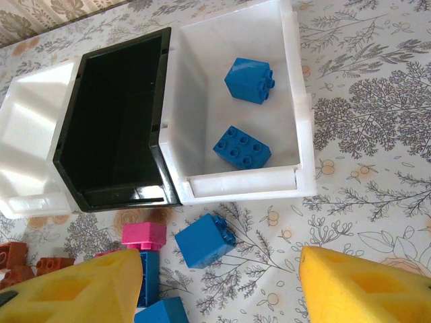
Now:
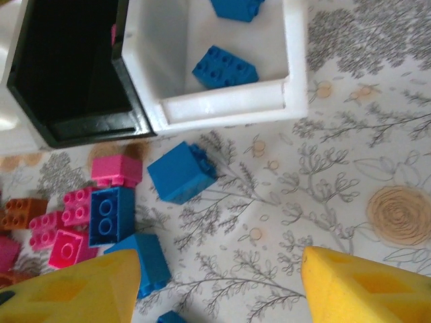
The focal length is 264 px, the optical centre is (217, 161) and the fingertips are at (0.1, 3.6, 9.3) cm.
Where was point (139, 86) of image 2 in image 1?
[171, 166]
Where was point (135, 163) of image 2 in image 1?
[160, 227]
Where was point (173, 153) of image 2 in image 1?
[198, 223]
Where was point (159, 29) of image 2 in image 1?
[186, 114]
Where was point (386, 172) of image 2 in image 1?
[387, 245]
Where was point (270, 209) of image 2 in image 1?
[285, 276]
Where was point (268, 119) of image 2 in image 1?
[282, 196]
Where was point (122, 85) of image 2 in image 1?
[157, 165]
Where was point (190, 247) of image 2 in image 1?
[212, 310]
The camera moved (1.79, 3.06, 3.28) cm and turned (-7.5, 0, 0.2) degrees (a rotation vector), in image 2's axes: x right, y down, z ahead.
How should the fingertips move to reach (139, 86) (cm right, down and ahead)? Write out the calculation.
In image 1: (171, 166)
Lens distortion: small
With the camera's turn undone = (171, 166) rotated by (7.5, 0, -0.2) degrees = (171, 131)
Parallax in y = 131 − 86 = 45 px
Pixels from centre = 131 − 161 = -30 px
Depth = (focal length × move down − pixels from centre × move ahead) / parallax = (264 × 3.06 − (-30) × 3.28) / 45 = (807.84 − (-98.4)) / 45 = 906.24 / 45 = 20.1 cm
Right of the camera = (x − centre x) × depth / focal length = (139 − 217) × 20.1 / 264 = -5.9 cm
Down from the camera = (y − centre y) × depth / focal length = (86 − 161) × 20.1 / 264 = -5.7 cm
Offset = (right, down, depth) − fingertips = (-5.9, -5.7, 20.1) − (0.1, 3.6, 9.3) = (-6.0, -9.3, 10.8) cm
Would closing now pinch that exact spot? no
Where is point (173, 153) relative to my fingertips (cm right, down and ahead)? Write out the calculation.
In image 1: (198, 223)
Lens distortion: small
With the camera's turn undone = (198, 223) rotated by (7.5, 0, -0.2) degrees = (199, 187)
Parallax in y = 187 − 153 = 34 px
Pixels from centre = 187 − 161 = 26 px
Depth = (focal length × move down − pixels from centre × move ahead) / parallax = (264 × 3.06 − 26 × 3.28) / 34 = (807.84 − 85.28) / 34 = 722.56 / 34 = 21.3 cm
Right of the camera = (x − centre x) × depth / focal length = (173 − 217) × 21.3 / 264 = -3.6 cm
Down from the camera = (y − centre y) × depth / focal length = (153 − 161) × 21.3 / 264 = -0.6 cm
Offset = (right, down, depth) − fingertips = (-3.6, -0.6, 21.3) − (0.1, 3.6, 9.3) = (-3.7, -4.2, 12.0) cm
Would closing now pinch that exact spot? no
